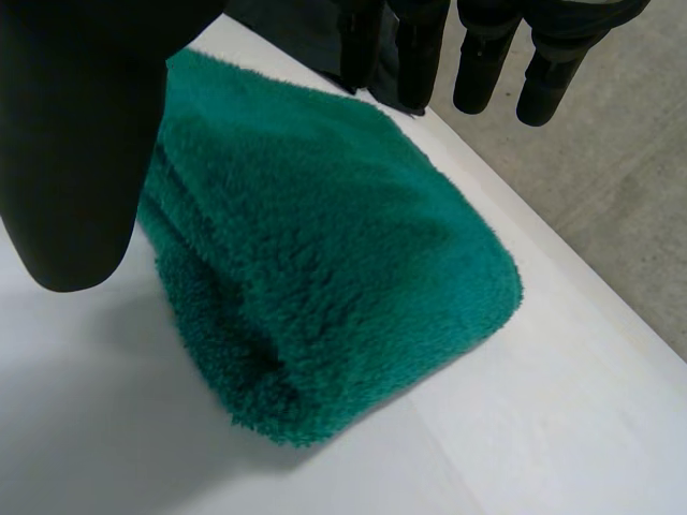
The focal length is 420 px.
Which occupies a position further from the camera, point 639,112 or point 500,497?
point 639,112

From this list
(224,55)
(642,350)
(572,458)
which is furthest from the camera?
(642,350)

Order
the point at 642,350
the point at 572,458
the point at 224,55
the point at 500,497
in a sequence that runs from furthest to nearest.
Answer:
1. the point at 642,350
2. the point at 224,55
3. the point at 572,458
4. the point at 500,497

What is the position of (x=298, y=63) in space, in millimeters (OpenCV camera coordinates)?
(-44, -204, 451)

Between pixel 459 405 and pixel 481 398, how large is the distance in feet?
0.063

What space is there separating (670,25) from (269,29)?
20.33 inches

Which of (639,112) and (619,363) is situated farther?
(639,112)

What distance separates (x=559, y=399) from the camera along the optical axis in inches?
10.55

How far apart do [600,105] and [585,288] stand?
11.02 inches

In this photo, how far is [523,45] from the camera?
0.666 meters

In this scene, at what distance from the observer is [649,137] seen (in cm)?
56.4

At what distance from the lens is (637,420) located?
0.315 meters

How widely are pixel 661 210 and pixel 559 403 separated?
44.0cm

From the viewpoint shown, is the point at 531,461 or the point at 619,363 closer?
the point at 531,461

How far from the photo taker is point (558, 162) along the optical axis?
2.096 ft

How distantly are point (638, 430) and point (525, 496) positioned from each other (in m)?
0.172

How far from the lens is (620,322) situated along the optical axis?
492 mm

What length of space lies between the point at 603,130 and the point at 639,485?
509 millimetres

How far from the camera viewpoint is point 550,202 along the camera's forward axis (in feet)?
2.133

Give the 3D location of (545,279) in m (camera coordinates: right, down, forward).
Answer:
(0.208, 0.026, 0.426)

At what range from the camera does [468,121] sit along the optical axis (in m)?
0.730

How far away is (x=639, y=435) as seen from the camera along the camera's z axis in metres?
0.298

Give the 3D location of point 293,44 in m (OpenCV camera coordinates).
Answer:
(-0.050, -0.227, 0.456)
